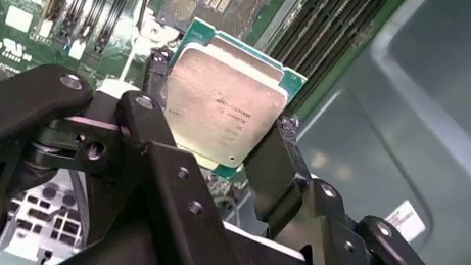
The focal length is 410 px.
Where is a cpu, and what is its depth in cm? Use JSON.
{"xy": [227, 101], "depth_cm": 14.7}
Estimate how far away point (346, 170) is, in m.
0.213
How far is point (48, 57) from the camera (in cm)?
24.6
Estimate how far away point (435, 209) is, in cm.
15.6
